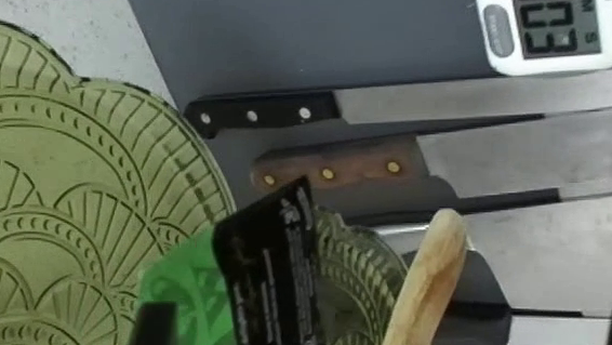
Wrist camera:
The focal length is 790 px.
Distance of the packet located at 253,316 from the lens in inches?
approx. 8.0 inches
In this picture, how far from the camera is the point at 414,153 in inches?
approx. 17.7 inches
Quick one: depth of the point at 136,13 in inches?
approx. 19.6 inches
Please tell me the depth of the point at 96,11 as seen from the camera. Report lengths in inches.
approx. 18.7 inches
